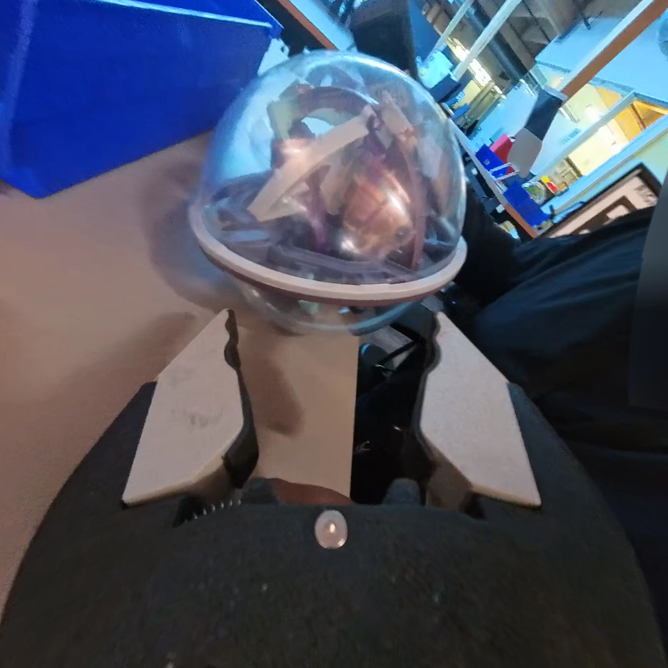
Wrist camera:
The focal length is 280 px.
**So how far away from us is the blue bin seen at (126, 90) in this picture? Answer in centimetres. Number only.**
16.5

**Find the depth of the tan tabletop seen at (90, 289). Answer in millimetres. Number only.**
155

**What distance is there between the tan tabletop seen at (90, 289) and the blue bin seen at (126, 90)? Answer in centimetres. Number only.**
11.9

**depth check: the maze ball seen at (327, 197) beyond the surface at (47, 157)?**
nope

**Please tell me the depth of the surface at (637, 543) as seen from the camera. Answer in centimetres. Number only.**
17.1

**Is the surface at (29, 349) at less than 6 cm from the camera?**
nope

